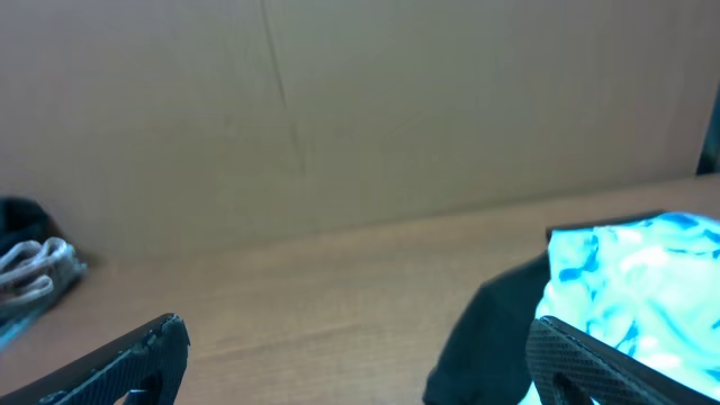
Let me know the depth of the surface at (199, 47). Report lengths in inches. About 21.0 inches.
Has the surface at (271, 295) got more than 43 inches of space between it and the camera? Nope.
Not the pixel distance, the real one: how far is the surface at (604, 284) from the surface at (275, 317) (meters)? About 0.378 meters.
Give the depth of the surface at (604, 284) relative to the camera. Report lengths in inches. About 14.6 inches.
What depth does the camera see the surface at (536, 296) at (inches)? About 15.7 inches.
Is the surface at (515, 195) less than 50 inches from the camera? Yep.
